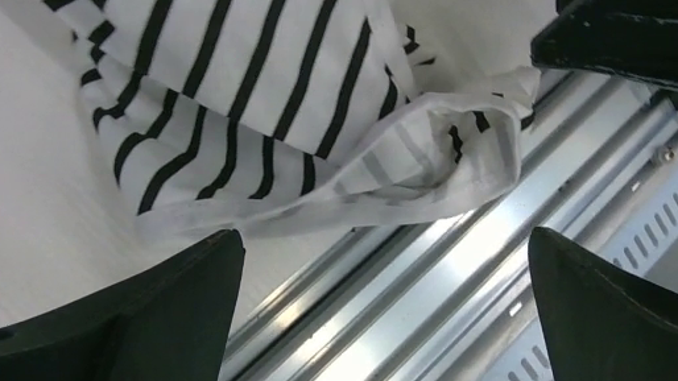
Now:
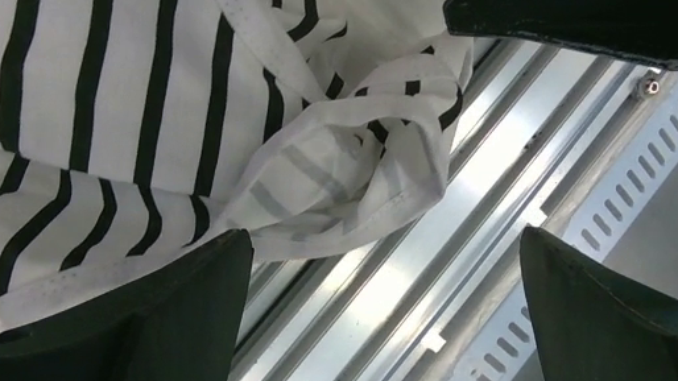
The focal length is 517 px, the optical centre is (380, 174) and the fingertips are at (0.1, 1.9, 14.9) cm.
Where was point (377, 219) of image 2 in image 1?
[461, 196]
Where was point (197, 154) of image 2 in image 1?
[329, 118]
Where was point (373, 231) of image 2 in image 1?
[457, 205]
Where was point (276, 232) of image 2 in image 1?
[371, 198]
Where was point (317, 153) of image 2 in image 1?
[418, 136]
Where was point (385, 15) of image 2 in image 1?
[462, 57]
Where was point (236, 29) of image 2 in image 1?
[373, 31]
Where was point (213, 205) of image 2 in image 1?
[325, 167]
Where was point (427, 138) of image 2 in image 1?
[509, 133]
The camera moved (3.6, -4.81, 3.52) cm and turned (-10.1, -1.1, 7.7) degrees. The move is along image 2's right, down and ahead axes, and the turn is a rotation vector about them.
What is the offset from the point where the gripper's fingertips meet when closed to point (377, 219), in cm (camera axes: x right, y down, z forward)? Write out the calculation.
Same point in image 1: (461, 196)
Lens distortion: small
Corrected for the turn = (461, 196) rotated by (10.1, 1.1, -7.7) degrees = (468, 93)
Shift in y = 93 − 219 = -126 px
Pixels from centre = 93 − 174 = -81 px
Depth = (focal length × move down − pixels from centre × move ahead) / shift = (517 × (-4.81) − (-81) × 3.52) / (-126) = (-2486.77 − (-285.12)) / (-126) = -2201.65 / (-126) = 17.5 cm
Right of the camera = (x − centre x) × depth / focal length = (377 − 380) × 17.5 / 517 = -0.1 cm
Down from the camera = (y − centre y) × depth / focal length = (219 − 174) × 17.5 / 517 = 1.5 cm
From the fingertips = (right, down, depth) − fingertips = (-0.1, 1.5, 17.5) − (0.1, 1.9, 14.9) = (-0.2, -0.4, 2.6) cm
Between the fingers? no
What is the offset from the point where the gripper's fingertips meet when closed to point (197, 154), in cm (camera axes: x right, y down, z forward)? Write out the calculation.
Same point in image 1: (329, 118)
Lens distortion: small
Corrected for the turn = (329, 118) rotated by (10.1, 1.1, -7.7) degrees = (324, 31)
Shift in x = 324 − 197 = 127 px
Pixels from centre = 324 − 380 = -56 px
Depth = (focal length × move right − pixels from centre × move ahead) / shift = (517 × 3.6 − (-56) × 3.52) / 127 = (1861.2 − (-197.12)) / 127 = 2058.32 / 127 = 16.2 cm
Right of the camera = (x − centre x) × depth / focal length = (197 − 380) × 16.2 / 517 = -5.7 cm
Down from the camera = (y − centre y) × depth / focal length = (154 − 174) × 16.2 / 517 = -0.6 cm
From the fingertips = (right, down, depth) − fingertips = (-5.7, -0.6, 16.2) − (0.1, 1.9, 14.9) = (-5.8, -2.5, 1.3) cm
Between the fingers? no
